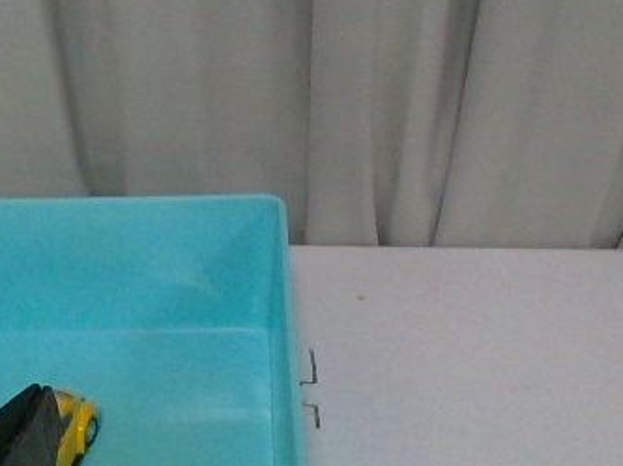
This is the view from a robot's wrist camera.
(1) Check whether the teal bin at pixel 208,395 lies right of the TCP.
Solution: No.
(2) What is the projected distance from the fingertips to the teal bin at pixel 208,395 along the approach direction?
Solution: Close to 270 mm.
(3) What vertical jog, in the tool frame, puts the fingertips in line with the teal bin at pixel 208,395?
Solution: It's 246 mm down in the gripper's frame.
